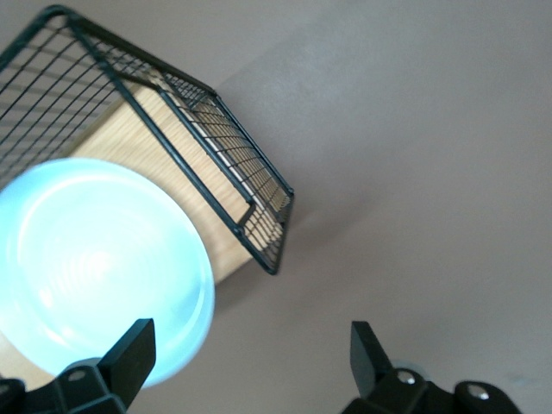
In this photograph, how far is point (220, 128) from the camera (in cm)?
32.8

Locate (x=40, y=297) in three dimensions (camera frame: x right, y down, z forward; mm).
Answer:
(-184, 68, 255)

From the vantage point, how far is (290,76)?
1.239 ft

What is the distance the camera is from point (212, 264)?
0.254 metres

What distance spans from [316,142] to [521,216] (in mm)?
253

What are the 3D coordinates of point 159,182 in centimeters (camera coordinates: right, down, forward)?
(-8.8, -1.9, 24.7)

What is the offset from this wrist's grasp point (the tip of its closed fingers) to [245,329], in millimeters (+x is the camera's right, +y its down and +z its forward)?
(-33, 101, 281)

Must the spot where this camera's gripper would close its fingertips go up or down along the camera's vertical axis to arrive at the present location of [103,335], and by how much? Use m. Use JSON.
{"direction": "down", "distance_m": 0.041}

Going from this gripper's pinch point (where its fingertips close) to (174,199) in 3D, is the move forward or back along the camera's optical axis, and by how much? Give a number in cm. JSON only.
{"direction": "forward", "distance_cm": 8.5}

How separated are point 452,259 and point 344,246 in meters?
0.131

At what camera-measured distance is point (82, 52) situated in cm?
39.1

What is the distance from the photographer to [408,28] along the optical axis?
1.172ft

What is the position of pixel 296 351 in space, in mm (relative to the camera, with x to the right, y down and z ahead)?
(24, 191, 444)

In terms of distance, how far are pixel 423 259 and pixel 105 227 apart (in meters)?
0.347

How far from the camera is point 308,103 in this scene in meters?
0.382

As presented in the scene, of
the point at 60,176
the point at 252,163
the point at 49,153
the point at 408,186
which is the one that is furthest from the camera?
the point at 49,153

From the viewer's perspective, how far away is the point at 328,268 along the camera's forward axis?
0.419 meters

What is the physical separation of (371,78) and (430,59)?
66 millimetres

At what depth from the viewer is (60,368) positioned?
254mm

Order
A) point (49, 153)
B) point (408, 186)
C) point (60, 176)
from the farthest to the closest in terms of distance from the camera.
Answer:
point (49, 153) > point (408, 186) > point (60, 176)

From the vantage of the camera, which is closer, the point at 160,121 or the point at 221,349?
the point at 160,121

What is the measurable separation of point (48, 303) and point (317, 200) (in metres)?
0.282

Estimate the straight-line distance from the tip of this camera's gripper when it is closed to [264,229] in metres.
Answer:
0.069

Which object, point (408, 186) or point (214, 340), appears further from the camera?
point (214, 340)

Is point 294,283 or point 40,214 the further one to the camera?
point 294,283

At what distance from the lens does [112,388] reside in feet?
0.366

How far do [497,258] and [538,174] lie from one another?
0.347ft
